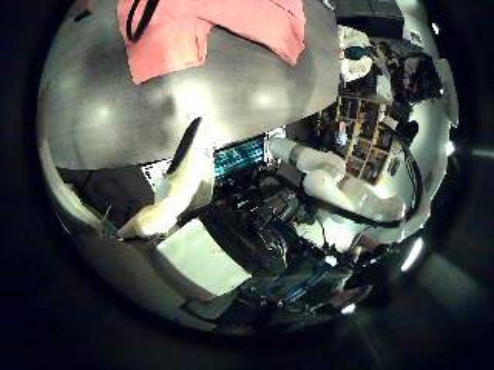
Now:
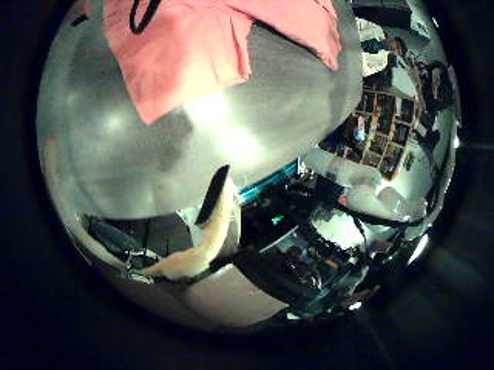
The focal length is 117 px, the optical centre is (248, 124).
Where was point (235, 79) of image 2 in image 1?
[194, 62]
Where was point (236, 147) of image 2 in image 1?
[193, 111]
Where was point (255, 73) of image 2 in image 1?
[211, 60]
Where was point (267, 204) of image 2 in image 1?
[233, 186]
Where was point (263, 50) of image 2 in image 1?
[219, 44]
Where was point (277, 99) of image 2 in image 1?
[228, 80]
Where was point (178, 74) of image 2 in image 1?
[159, 57]
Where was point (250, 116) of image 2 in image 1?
[205, 89]
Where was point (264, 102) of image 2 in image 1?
[217, 81]
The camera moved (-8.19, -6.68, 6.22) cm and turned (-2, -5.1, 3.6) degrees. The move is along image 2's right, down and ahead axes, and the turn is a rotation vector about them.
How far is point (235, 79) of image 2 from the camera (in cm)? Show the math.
Same point in image 1: (194, 62)
Lens distortion: too large to triangulate
Depth by eye ~ 15.1 cm
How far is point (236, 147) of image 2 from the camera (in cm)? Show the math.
Same point in image 1: (193, 111)
Lens distortion: small
Without the rotation = (193, 111) rotated by (2, 5.1, -3.6) degrees = (204, 110)
Parallax in y = 110 - 147 = -37 px
Pixels from centre = 110 - 124 = -14 px
Depth = (focal length * move down - pixels from centre * move ahead) / parallax = (117 * (-6.68) - (-14) * 6.22) / (-37) = (-781.56 - (-87.08)) / (-37) = -694.48 / (-37) = 18.8 cm
